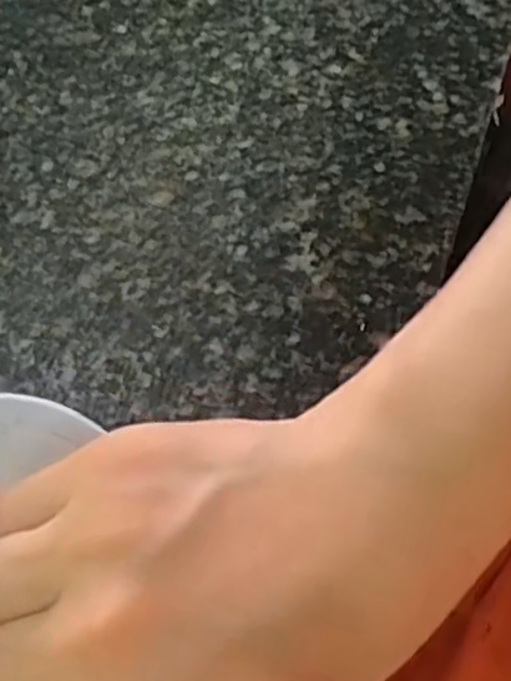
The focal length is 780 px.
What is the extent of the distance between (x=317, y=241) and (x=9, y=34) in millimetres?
162

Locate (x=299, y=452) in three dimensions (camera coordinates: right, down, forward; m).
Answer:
(0.010, 0.026, 0.185)

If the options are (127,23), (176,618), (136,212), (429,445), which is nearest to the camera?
(176,618)

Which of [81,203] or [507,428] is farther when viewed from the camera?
[81,203]

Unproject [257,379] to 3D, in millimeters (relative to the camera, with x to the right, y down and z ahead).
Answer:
(1, 14, 278)

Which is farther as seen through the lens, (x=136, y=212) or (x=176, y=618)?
(x=136, y=212)

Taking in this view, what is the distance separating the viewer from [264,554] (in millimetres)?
170

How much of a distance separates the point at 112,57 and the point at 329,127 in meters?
0.096

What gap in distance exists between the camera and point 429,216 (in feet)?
0.981

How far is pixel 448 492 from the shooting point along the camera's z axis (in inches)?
7.24

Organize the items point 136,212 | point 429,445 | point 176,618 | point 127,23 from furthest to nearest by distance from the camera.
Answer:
point 127,23
point 136,212
point 429,445
point 176,618

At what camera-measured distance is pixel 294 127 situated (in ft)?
1.021

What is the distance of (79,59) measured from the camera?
1.059 ft

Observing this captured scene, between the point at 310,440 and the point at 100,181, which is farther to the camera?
the point at 100,181

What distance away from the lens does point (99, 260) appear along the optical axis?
29.2 centimetres

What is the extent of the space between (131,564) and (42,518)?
2.7 centimetres

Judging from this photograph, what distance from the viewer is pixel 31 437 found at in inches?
8.04

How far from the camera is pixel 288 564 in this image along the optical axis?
170 mm

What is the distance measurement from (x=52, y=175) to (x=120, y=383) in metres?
0.091

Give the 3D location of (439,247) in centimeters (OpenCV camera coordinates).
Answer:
(7.0, -3.5, 29.4)

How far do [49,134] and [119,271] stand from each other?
68mm

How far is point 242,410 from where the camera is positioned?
27.4 cm

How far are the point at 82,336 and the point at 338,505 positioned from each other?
139mm
